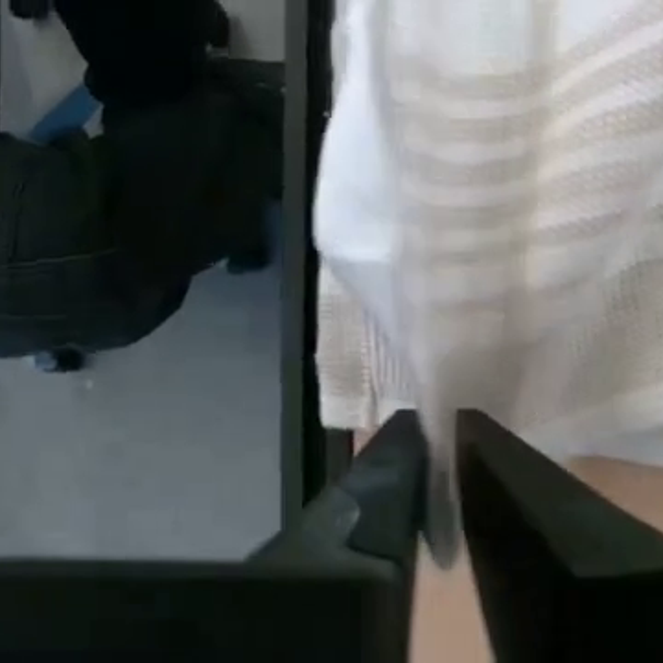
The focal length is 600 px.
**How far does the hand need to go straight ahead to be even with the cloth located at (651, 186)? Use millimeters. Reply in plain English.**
The forward offset of the cloth located at (651, 186) from the gripper's fingertips along the approach axis is 17 mm.

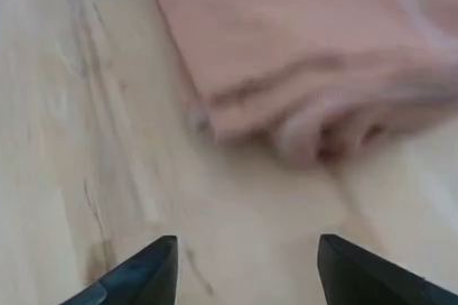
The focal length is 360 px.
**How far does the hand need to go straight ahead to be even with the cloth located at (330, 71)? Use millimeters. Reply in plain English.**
The forward offset of the cloth located at (330, 71) from the gripper's fingertips along the approach axis is 99 mm.

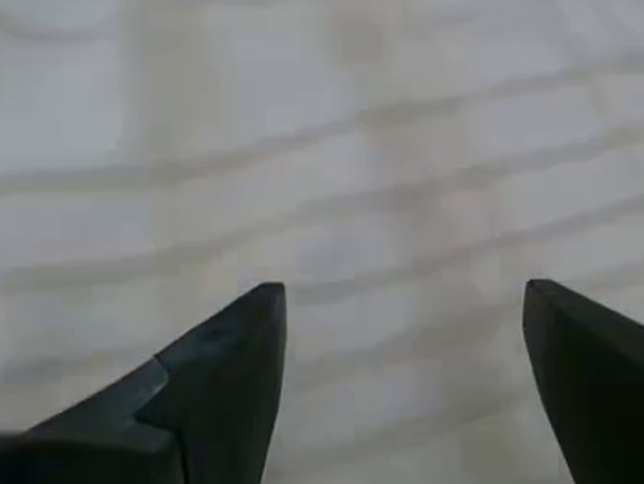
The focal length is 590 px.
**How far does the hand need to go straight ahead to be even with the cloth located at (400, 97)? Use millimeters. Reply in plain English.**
The forward offset of the cloth located at (400, 97) from the gripper's fingertips along the approach axis is 83 mm.

